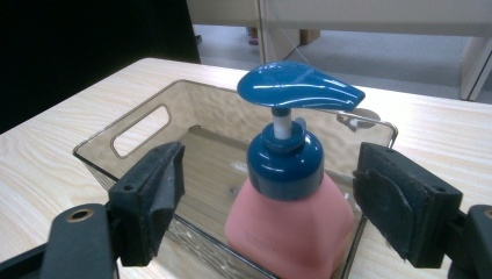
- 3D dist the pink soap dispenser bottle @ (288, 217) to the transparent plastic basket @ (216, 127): 24 centimetres
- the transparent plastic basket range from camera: 35 centimetres
